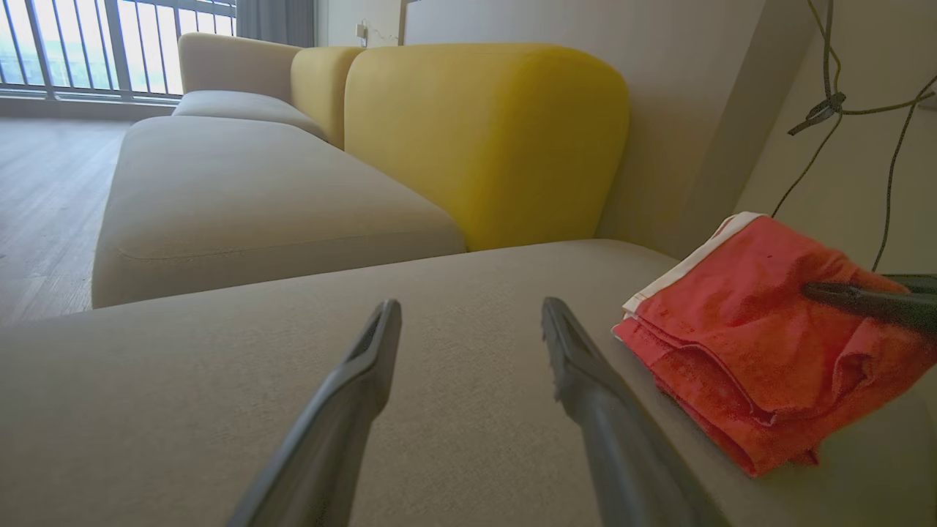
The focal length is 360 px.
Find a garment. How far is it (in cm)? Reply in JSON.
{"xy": [761, 344], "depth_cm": 23.7}
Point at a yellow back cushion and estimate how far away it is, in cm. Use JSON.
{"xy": [490, 132], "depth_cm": 67.8}
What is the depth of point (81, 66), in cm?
248.8
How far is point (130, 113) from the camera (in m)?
2.618
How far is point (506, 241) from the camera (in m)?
0.733
